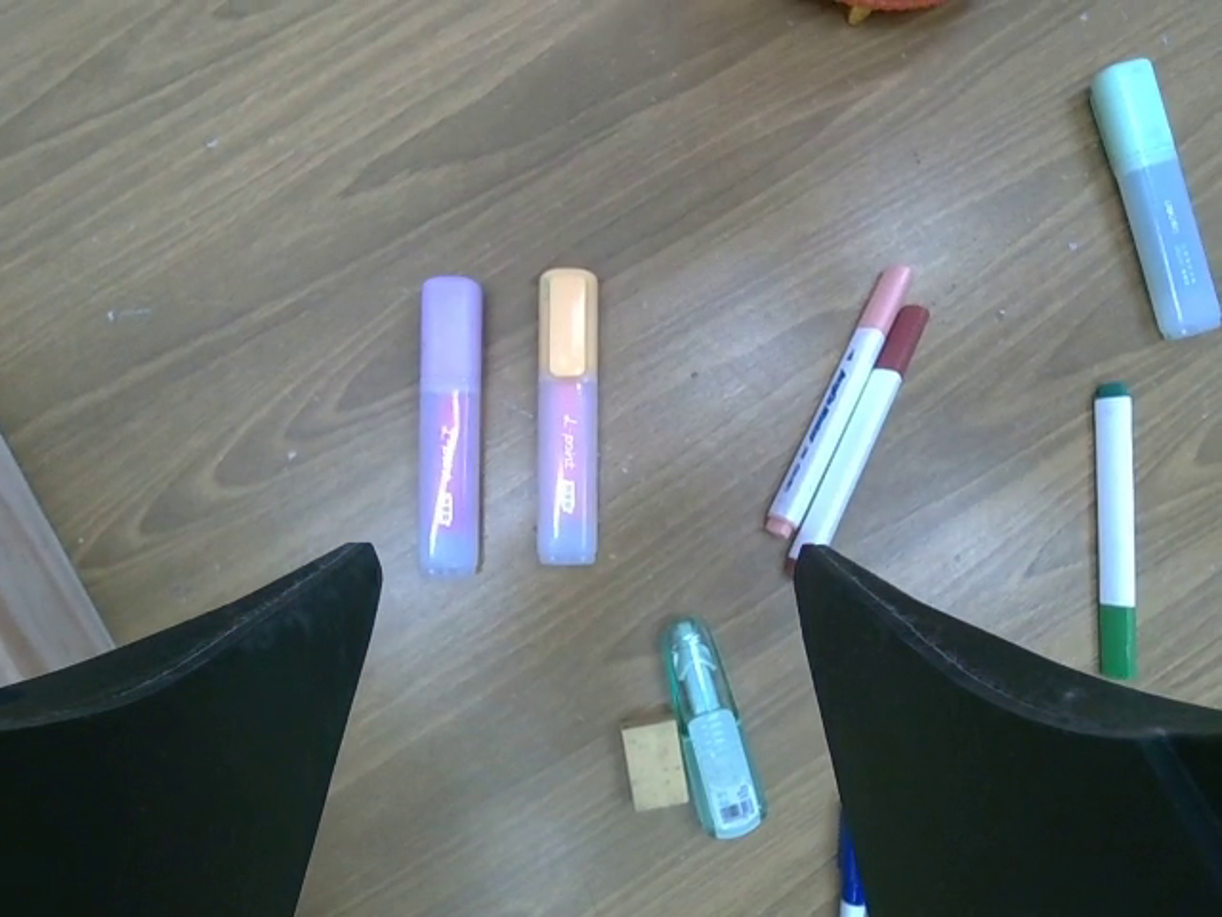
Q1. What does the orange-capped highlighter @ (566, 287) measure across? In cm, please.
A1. 2.3

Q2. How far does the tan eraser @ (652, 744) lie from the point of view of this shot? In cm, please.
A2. 29.0

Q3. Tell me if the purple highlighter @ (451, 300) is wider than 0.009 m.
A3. Yes.

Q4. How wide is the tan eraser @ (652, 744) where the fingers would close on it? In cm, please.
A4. 2.0

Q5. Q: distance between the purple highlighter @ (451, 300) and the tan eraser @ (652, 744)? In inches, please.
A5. 7.4

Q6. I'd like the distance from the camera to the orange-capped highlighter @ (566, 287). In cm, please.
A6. 29.5

